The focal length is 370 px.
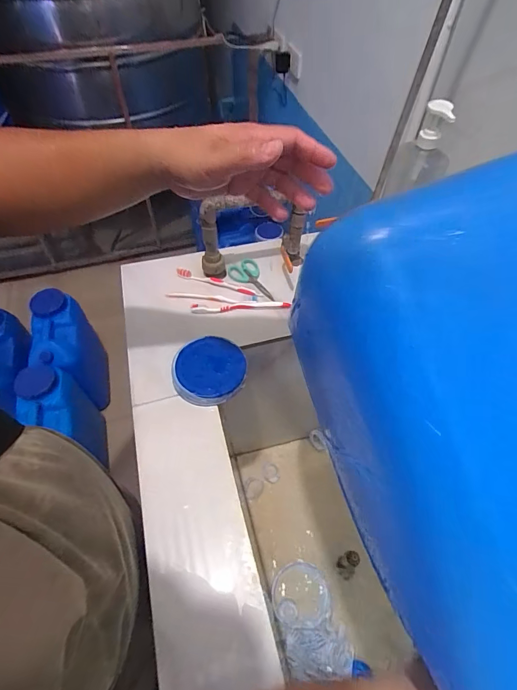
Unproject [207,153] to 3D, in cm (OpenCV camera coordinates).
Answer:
(-4.3, -16.4, 31.3)

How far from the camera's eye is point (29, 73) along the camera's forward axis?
1.498 metres

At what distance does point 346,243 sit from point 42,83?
1912 millimetres

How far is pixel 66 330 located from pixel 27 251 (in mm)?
953

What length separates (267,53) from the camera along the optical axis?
4.242ft

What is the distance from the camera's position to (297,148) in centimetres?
34.3

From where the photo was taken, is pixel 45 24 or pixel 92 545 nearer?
pixel 92 545

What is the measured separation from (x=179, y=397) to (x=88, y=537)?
264 mm

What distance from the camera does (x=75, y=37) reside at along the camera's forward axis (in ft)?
4.568

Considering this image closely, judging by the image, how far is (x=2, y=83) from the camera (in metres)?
1.520

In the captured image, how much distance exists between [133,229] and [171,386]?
1724 mm

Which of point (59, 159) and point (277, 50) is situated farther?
point (277, 50)

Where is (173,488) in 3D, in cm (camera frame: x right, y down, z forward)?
(-11.5, 19.4, 49.6)

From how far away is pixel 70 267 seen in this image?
1961 mm

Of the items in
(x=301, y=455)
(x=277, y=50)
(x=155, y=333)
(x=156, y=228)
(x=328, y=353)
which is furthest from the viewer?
(x=156, y=228)

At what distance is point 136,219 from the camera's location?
6.720 ft

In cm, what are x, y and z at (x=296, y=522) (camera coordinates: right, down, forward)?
(8.7, 41.0, 84.9)

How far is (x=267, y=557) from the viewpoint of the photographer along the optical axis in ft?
2.657

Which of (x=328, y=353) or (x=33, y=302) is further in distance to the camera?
(x=33, y=302)

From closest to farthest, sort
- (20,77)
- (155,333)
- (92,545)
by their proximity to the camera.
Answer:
1. (92,545)
2. (155,333)
3. (20,77)

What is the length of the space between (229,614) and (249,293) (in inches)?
19.76

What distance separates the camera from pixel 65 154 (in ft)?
1.159

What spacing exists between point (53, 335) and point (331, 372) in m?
1.239
